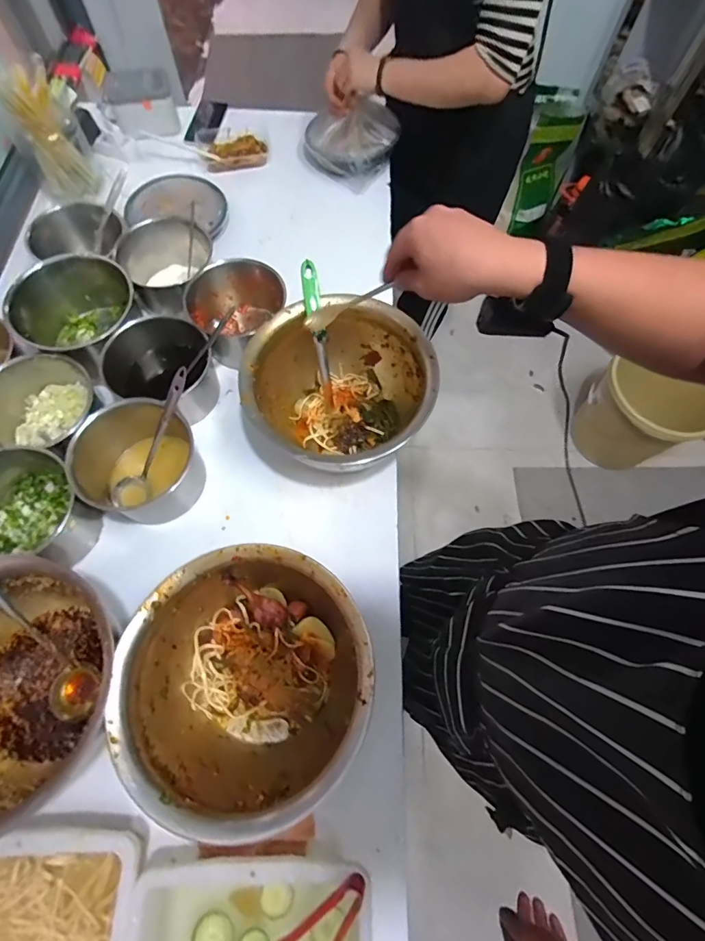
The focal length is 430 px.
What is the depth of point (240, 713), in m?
0.46
